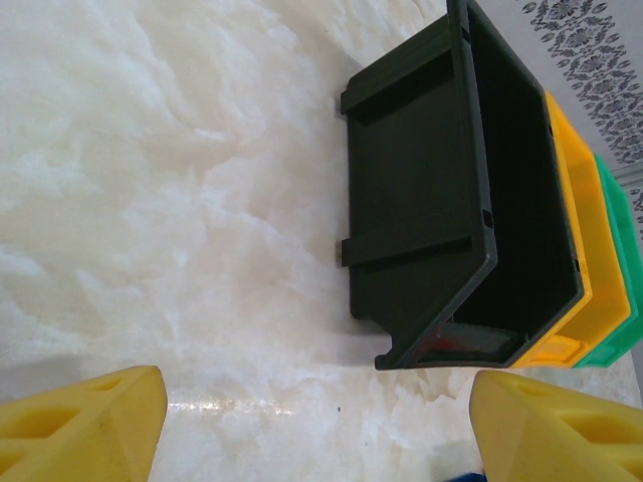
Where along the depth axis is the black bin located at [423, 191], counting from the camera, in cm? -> 18.0
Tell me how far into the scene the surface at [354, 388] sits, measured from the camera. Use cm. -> 19.4
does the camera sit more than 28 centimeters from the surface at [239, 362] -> No
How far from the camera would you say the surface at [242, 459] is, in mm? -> 147
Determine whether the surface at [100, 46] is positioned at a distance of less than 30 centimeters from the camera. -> Yes
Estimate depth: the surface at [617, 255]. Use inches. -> 12.3
